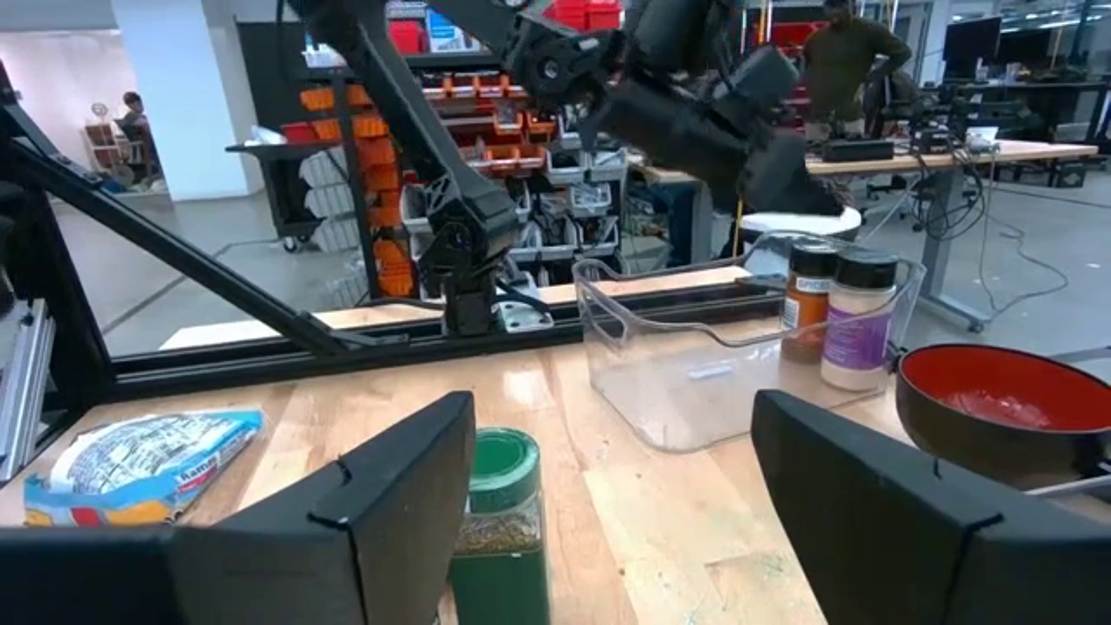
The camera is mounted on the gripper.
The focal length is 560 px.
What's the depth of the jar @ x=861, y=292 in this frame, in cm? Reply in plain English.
Along the camera's viewing axis, the jar @ x=861, y=292 is 43.5 centimetres out.
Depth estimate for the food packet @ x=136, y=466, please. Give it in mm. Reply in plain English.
The food packet @ x=136, y=466 lies at roughly 360 millimetres from the camera.
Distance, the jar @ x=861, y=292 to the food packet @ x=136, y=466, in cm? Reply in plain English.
The real-world distance between the jar @ x=861, y=292 and the food packet @ x=136, y=466 is approximately 52.9 centimetres.
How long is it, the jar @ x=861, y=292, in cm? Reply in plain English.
Measured end to end, the jar @ x=861, y=292 is approximately 11.5 centimetres.
